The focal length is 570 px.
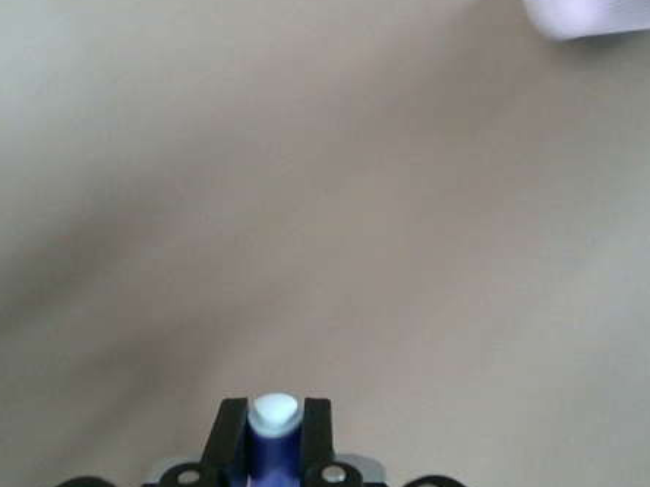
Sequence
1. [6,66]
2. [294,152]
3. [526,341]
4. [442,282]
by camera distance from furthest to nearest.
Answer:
[526,341]
[442,282]
[294,152]
[6,66]

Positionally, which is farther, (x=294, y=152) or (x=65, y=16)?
(x=294, y=152)

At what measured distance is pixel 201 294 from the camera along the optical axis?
0.309 m

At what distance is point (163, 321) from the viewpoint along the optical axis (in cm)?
30.2

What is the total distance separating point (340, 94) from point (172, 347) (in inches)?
6.71

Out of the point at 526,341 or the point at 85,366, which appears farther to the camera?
the point at 526,341

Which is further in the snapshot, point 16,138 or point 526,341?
point 526,341

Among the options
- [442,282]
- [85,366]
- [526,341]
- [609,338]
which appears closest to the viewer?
[85,366]

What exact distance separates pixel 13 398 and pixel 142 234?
0.100m

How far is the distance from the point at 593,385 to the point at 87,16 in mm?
479

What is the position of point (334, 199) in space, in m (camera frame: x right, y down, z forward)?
(0.005, -0.026, 0.337)

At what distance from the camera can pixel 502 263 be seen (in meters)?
0.417

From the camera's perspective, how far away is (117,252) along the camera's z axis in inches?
11.14

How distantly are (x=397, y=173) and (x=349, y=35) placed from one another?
0.089 meters

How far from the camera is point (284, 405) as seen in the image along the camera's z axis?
14.9cm

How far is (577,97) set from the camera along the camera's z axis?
0.420 metres

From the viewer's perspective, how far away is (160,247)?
293 mm

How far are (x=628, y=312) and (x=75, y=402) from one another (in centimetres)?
45.0

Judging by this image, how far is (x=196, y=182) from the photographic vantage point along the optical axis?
29.5 centimetres

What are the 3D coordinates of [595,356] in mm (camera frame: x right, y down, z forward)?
(231, 96, 494)

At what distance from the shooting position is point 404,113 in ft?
1.147

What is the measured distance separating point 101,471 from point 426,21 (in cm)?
31.8

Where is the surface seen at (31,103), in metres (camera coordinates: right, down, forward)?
(-0.133, -0.064, 0.250)
